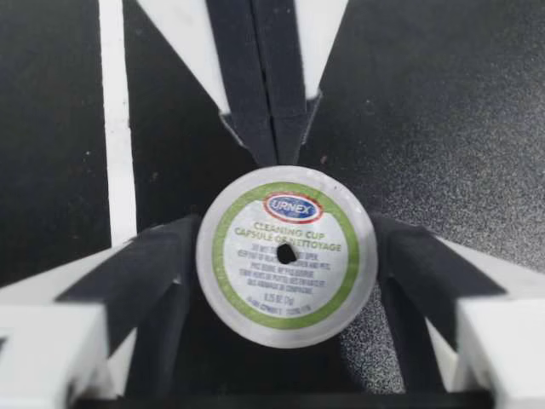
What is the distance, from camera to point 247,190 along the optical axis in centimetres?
11.7

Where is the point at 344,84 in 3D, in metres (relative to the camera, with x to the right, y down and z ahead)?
(0.020, -0.044, 0.202)

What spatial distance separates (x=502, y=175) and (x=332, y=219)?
104mm

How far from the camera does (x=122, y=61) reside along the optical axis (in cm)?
20.2

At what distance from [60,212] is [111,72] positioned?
5.5cm

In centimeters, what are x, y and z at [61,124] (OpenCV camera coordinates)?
(-8.2, -2.8, 19.5)

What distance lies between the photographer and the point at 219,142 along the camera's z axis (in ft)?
0.639

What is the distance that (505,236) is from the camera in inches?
7.45

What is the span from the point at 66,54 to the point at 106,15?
2.1 centimetres

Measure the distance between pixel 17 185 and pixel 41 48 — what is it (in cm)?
5.4

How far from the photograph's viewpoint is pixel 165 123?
0.644ft

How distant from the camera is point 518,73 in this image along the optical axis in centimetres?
20.6

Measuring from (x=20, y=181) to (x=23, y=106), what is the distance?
0.028 m

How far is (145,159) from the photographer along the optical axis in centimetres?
19.3

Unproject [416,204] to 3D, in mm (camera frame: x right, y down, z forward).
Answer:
(45, 1, 191)

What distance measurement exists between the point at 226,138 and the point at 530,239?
11.3 centimetres

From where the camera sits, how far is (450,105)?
201 millimetres

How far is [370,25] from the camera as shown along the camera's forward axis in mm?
209
